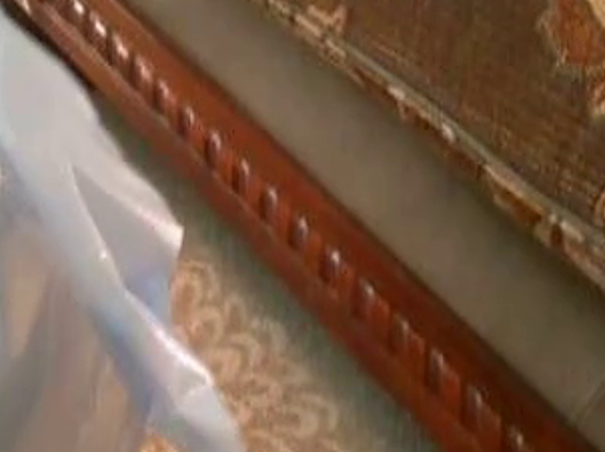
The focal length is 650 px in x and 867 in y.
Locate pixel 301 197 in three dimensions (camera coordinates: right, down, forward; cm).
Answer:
(-0.4, -2.1, 65.3)

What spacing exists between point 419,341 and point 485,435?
3.17 inches

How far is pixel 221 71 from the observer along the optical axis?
69.0 centimetres

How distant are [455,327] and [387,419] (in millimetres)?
178

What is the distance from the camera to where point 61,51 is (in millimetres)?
792

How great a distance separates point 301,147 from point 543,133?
0.805ft

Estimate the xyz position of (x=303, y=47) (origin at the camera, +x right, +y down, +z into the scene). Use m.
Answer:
(-0.002, -0.126, 0.642)

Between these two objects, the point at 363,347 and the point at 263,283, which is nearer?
the point at 363,347

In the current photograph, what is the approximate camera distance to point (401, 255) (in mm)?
622

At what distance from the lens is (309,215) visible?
65.0cm

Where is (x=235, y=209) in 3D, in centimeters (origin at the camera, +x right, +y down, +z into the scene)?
(-7.1, -1.3, 68.3)

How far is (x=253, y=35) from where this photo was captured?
2.176 ft

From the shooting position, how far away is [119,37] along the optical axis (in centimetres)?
73.5

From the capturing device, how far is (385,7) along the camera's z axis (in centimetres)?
51.2

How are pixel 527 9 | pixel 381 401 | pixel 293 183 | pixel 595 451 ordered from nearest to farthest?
pixel 527 9, pixel 595 451, pixel 293 183, pixel 381 401

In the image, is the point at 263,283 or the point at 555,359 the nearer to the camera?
the point at 555,359

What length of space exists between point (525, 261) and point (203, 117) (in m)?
0.326

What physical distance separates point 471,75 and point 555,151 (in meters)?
0.067

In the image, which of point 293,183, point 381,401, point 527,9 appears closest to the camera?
point 527,9

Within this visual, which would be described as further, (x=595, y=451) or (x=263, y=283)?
(x=263, y=283)

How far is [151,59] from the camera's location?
2.356 feet

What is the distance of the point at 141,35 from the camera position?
2.371 ft

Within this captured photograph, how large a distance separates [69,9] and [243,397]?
409mm
